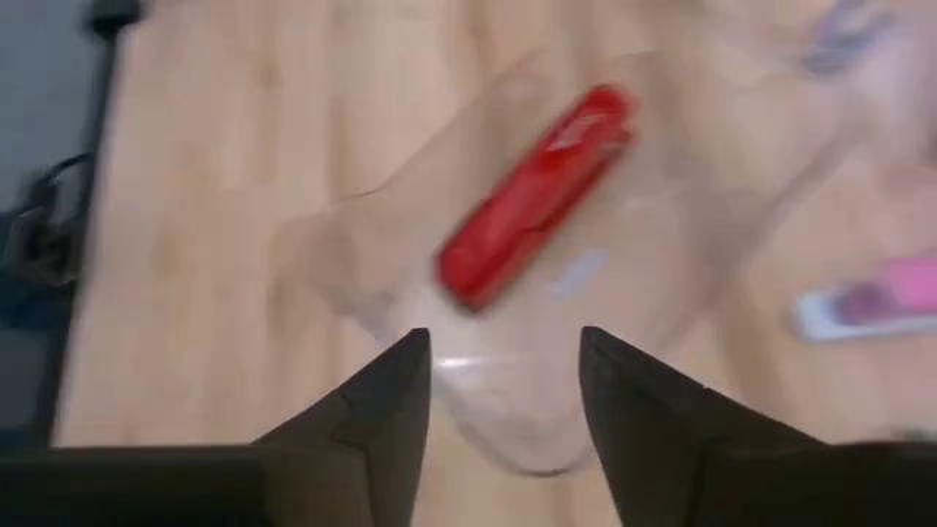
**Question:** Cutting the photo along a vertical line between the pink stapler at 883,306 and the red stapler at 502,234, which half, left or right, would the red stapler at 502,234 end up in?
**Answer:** Left.

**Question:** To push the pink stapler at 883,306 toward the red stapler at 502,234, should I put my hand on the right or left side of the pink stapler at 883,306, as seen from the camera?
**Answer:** Right.

